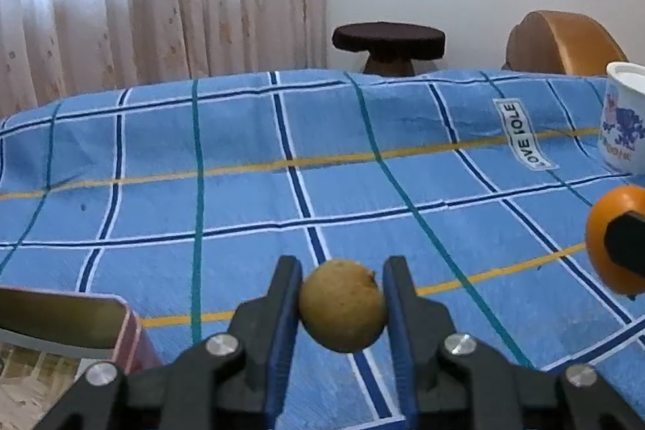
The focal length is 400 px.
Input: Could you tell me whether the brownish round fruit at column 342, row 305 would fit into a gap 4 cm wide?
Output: yes
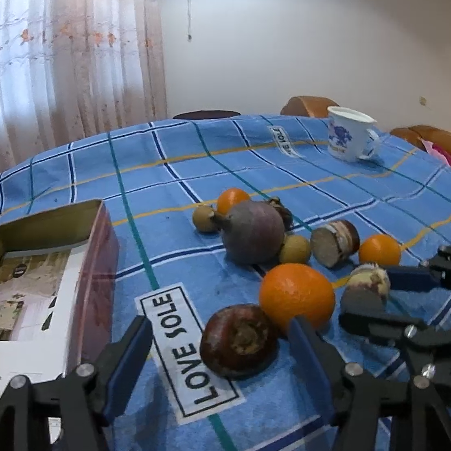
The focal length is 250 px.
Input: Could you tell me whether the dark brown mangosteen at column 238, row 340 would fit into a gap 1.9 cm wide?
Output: no
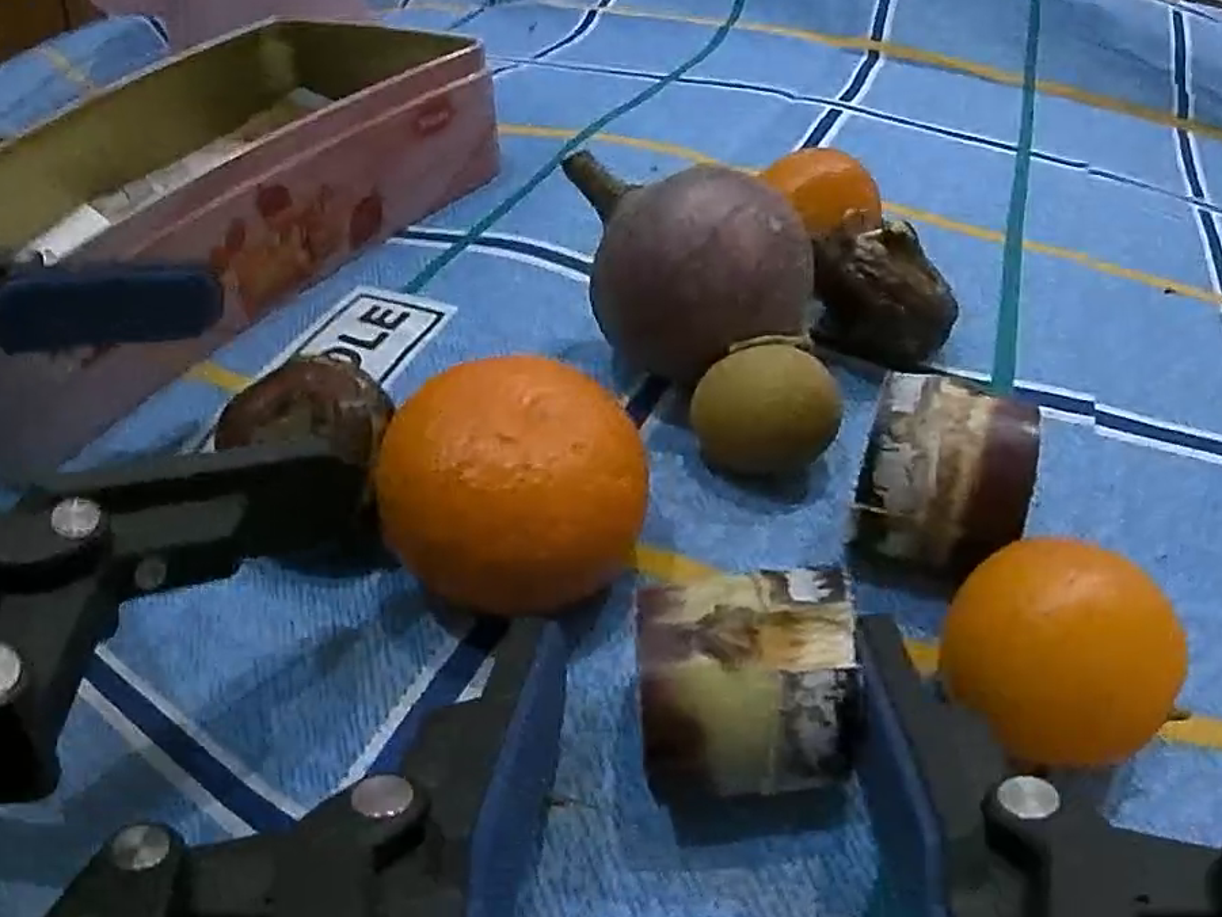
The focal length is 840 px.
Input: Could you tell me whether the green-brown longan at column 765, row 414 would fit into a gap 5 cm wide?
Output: yes
